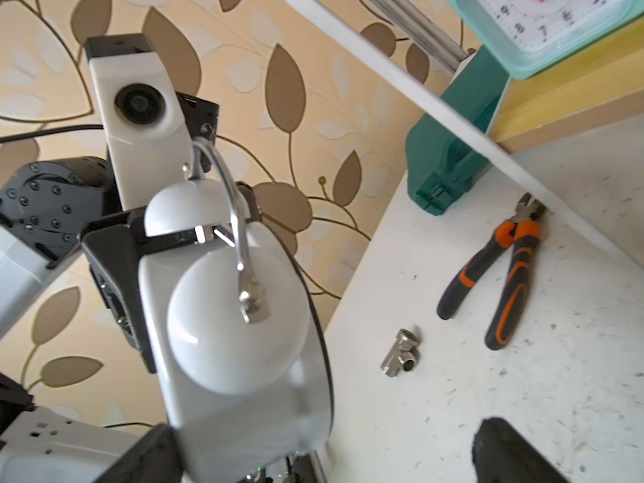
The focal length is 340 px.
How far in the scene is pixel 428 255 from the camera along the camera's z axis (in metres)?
0.482

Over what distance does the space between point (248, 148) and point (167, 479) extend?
639 mm

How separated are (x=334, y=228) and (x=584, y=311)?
516 mm

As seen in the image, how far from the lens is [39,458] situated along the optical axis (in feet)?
1.063

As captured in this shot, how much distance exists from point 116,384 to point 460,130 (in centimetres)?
75.3

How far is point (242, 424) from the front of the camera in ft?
0.322

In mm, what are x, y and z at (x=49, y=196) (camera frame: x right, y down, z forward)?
(-208, -32, 259)

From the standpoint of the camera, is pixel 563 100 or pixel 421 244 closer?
pixel 563 100

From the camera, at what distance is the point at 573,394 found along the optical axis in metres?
0.234

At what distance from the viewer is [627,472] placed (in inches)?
7.52

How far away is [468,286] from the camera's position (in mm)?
364

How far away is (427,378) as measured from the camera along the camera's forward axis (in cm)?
36.7

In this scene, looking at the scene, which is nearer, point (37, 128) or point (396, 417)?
point (396, 417)

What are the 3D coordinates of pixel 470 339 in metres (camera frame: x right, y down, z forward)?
(0.151, 0.094, 0.341)

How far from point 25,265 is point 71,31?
0.529 meters

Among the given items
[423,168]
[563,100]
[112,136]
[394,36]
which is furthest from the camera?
[394,36]

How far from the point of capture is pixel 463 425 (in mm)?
299

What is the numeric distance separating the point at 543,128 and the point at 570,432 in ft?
0.643

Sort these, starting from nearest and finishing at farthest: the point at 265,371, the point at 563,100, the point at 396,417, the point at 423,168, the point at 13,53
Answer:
1. the point at 265,371
2. the point at 563,100
3. the point at 396,417
4. the point at 423,168
5. the point at 13,53

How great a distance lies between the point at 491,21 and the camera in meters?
0.160

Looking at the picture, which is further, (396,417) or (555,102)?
(396,417)

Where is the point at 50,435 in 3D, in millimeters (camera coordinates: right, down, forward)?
(-282, 188, 344)

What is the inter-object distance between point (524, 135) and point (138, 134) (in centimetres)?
19.2
